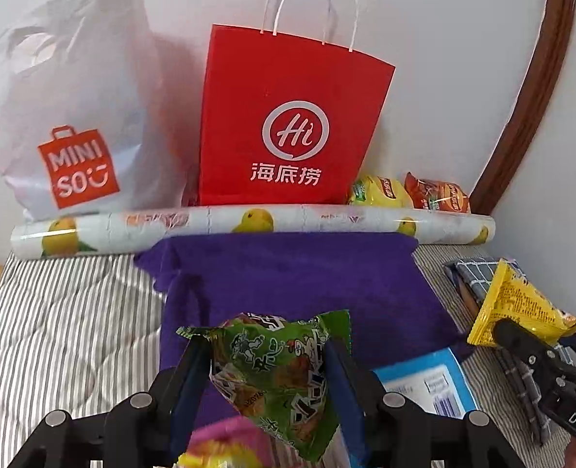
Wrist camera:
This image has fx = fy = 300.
Distance of the green packet at [277, 382] from camera < 16 centimetres? (Y/N) -> Y
How much distance separates the camera from the point at [302, 135]? -> approximately 36.5 centimetres
How far is the point at [119, 282] from where the picture was taken? -> approximately 31.1 centimetres
Distance, the point at [521, 290] to the green packet at [277, 382]? -> approximately 18.5 centimetres
By what amount is the point at [152, 295] deeper than the point at [521, 290]? -> approximately 14.8 centimetres
